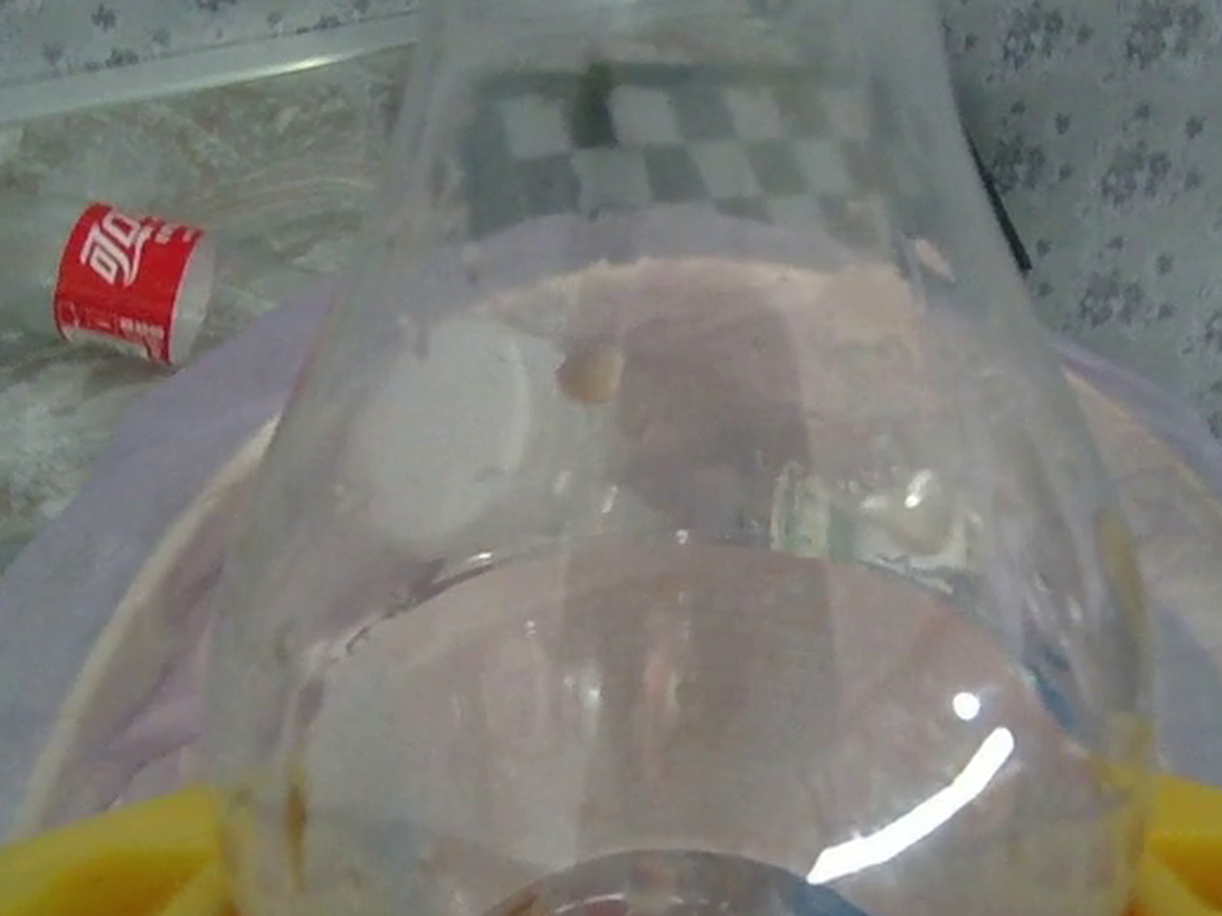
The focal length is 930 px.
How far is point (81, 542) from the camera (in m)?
0.127
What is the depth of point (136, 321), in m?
0.391
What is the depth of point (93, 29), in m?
0.476
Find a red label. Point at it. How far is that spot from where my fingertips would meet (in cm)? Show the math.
Where the fingertips would meet: at (674, 795), depth ≈ 9.3 cm
Red label: at (124, 264), depth ≈ 38.5 cm
Ahead = object depth - fingertip depth = 38.5 - 9.3 = 29.2 cm
Right of the fingertips ≈ -22.6 cm
Down from the fingertips ≈ -11.0 cm
Distance = √(ahead² + right² + down²) = √(29.2² + (-22.6)² + (-11.0)²) = 38.5 cm
